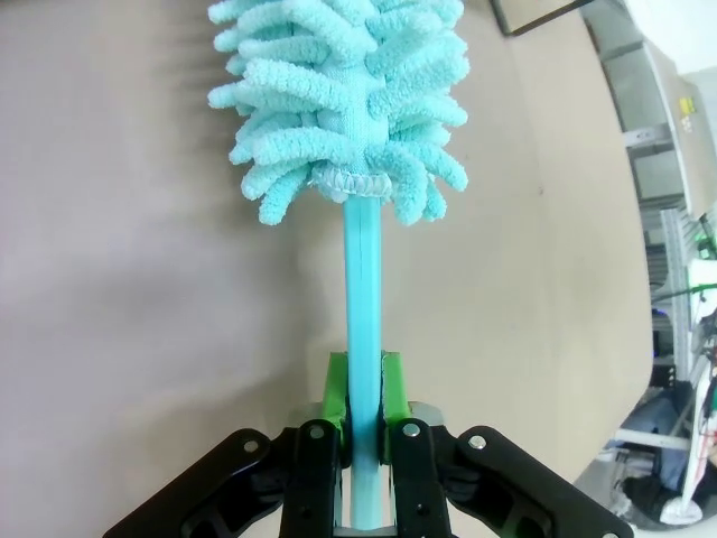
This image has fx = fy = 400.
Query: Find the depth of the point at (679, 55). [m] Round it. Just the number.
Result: 0.97
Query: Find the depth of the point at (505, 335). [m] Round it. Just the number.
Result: 0.24
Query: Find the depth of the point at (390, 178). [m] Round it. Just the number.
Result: 0.10
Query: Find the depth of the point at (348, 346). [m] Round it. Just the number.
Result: 0.12
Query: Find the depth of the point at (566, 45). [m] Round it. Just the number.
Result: 0.32
